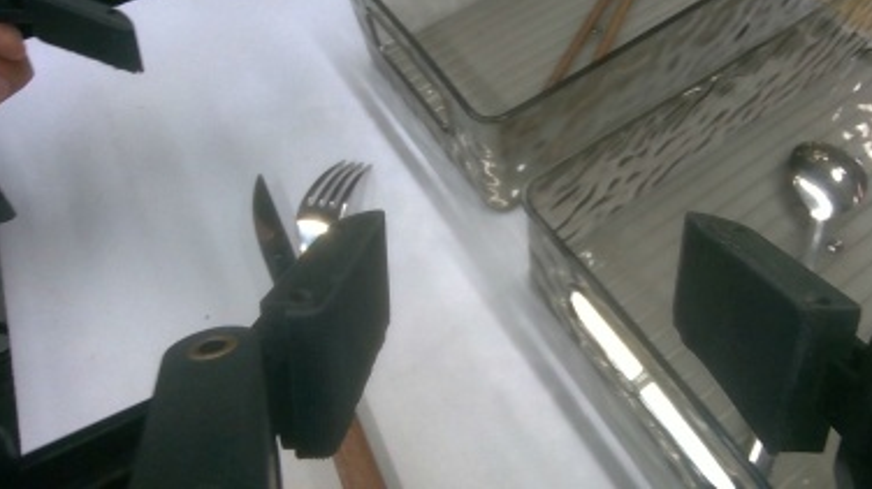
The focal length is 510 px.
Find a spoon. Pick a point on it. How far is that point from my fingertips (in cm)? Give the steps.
Where the fingertips would meet: pixel (526, 240), depth ≈ 11.2 cm
Spoon: pixel (829, 181), depth ≈ 25.5 cm
Ahead = object depth − fingertip depth = 25.5 − 11.2 = 14.3 cm
Right of the fingertips ≈ 16.6 cm
Down from the fingertips ≈ -2.1 cm
Straight-line distance = √(ahead² + right² + down²) = √(14.3² + 16.6² + (-2.1)²) = 22.0 cm
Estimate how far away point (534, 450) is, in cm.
21.0
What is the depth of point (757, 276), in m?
0.076
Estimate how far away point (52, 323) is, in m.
0.254
